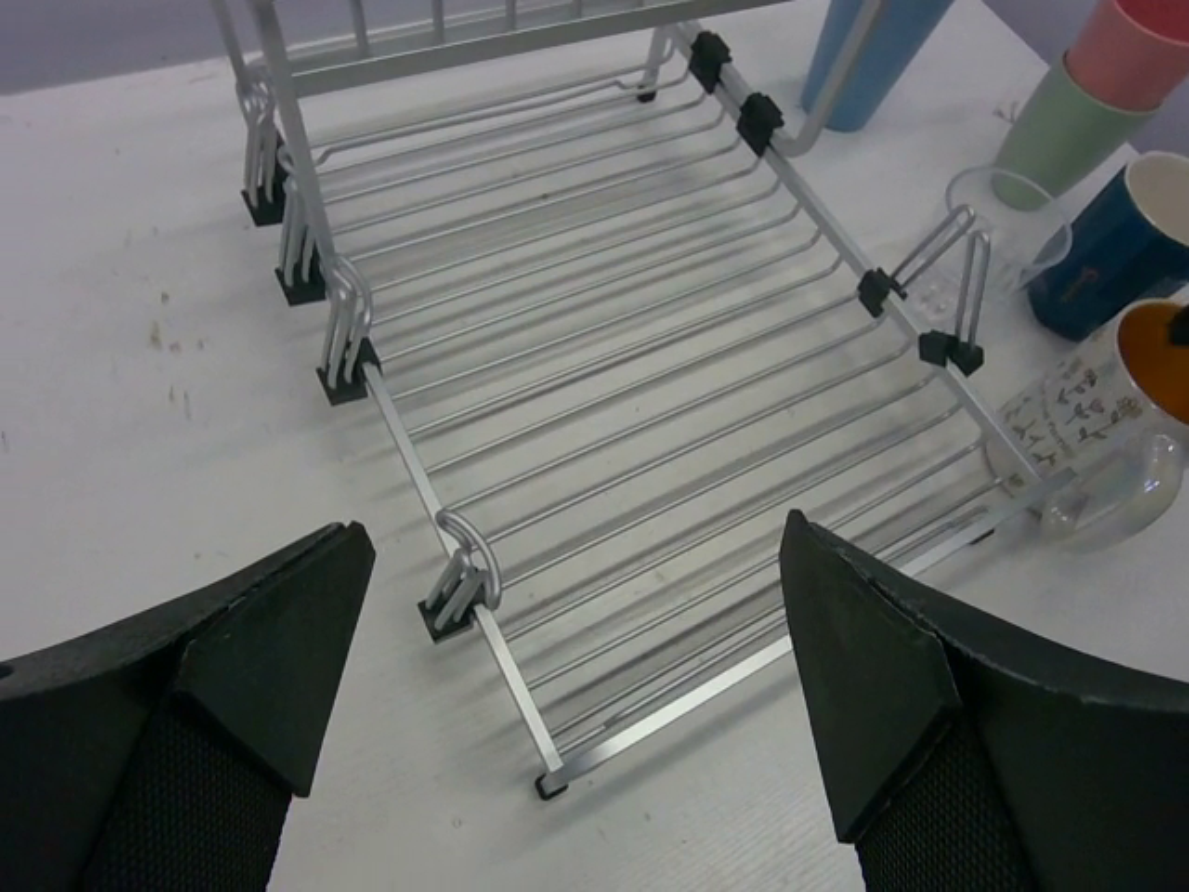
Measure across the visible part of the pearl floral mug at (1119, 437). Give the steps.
True size ~ 10.0 cm
Opposite edges: (1083, 344), (1152, 520)
Size in the image = sqrt((1152 - 1083)**2 + (520 - 344)**2) = 189 px
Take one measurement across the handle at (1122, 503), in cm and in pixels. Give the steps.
True size ~ 4.0 cm
Opposite edges: (1093, 464), (1141, 528)
Size in the image = sqrt((1141 - 1093)**2 + (528 - 464)**2) = 80 px
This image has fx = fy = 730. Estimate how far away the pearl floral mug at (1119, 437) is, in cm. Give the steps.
Distance = focal length * true size / size in the image = 730 * 10.0 / 189 = 38.6 cm
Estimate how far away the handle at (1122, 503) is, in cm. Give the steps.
Distance = focal length * true size / size in the image = 730 * 4.0 / 80 = 36.5 cm
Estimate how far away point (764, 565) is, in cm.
42.1
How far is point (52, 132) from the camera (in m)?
0.487
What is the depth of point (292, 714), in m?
0.114
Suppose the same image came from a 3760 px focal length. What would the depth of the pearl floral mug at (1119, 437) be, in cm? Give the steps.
Distance = focal length * true size / size in the image = 3760 * 10.0 / 189 = 198.9 cm
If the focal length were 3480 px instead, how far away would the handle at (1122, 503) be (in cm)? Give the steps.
Distance = focal length * true size / size in the image = 3480 * 4.0 / 80 = 174.0 cm
